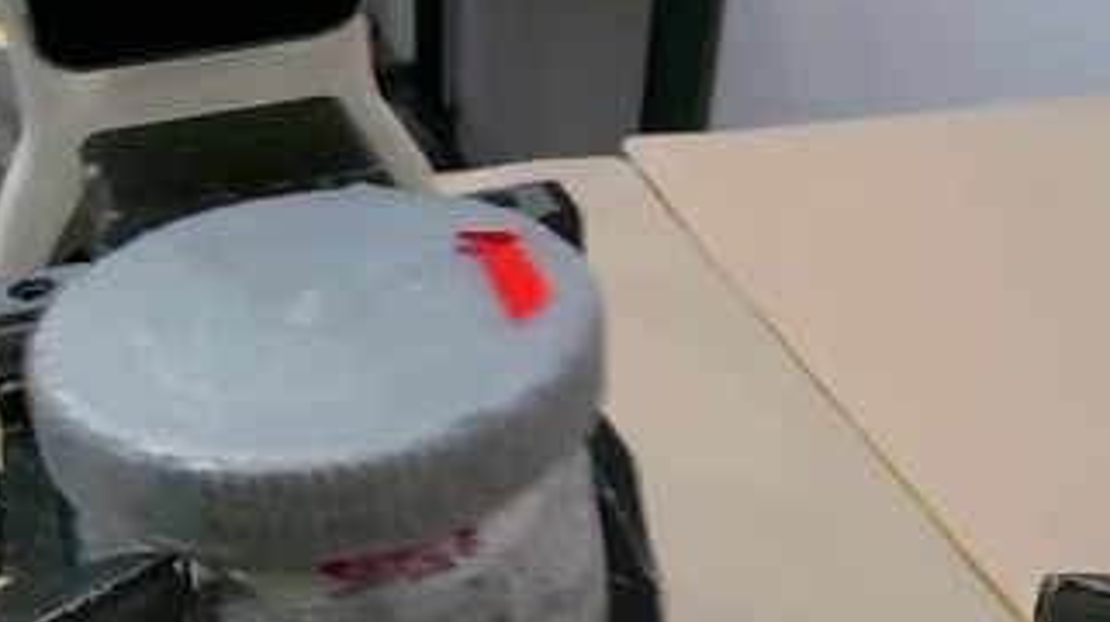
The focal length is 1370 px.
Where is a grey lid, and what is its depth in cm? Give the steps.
Position in the image: (292, 381)
Endpoints: (34, 424), (604, 330)
Size in pixels = √((604 − 34)² + (424 − 330)²) = 578 px
True size ≈ 4.6 cm
Distance = focal length × true size ÷ size in pixels = 1370 × 4.6 ÷ 578 = 10.9 cm
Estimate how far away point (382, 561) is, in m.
0.105
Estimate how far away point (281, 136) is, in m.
0.172
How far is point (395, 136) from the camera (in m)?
0.182
